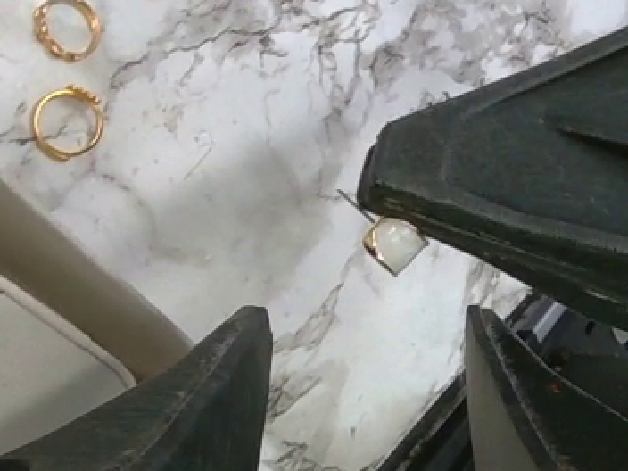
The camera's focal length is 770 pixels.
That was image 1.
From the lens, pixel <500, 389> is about 0.10m away.
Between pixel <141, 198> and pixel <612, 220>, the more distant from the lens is pixel <141, 198>.
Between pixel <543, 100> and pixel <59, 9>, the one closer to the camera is pixel <543, 100>.
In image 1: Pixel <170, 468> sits 0.08m from the camera.
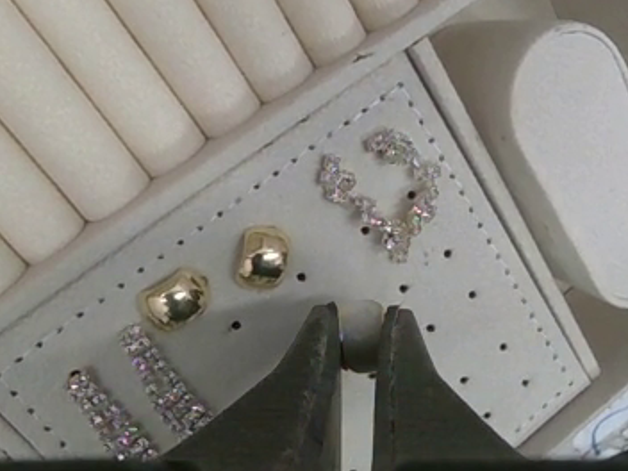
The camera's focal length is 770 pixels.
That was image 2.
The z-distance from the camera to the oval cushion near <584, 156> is 0.16m.
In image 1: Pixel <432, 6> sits 0.39m from the camera.
